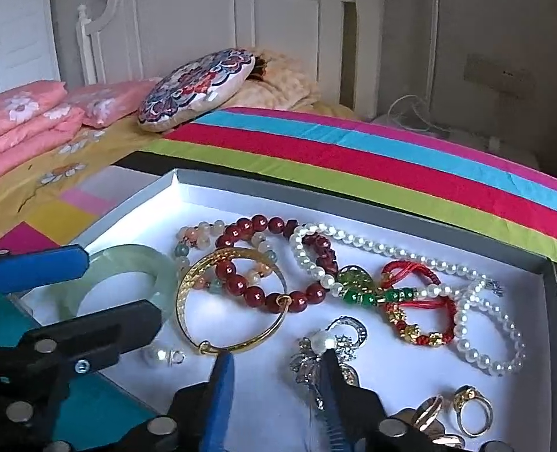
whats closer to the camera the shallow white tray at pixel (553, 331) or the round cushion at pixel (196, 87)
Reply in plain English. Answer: I'd say the shallow white tray.
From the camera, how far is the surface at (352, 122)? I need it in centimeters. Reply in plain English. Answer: 48.1 cm or so.
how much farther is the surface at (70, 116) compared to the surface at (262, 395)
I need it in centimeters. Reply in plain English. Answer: by 94.1 cm
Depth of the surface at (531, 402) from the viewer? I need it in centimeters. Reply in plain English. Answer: Roughly 12.3 cm.
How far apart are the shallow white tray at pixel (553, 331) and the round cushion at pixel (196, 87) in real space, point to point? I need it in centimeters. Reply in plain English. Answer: 88.6 cm or so.
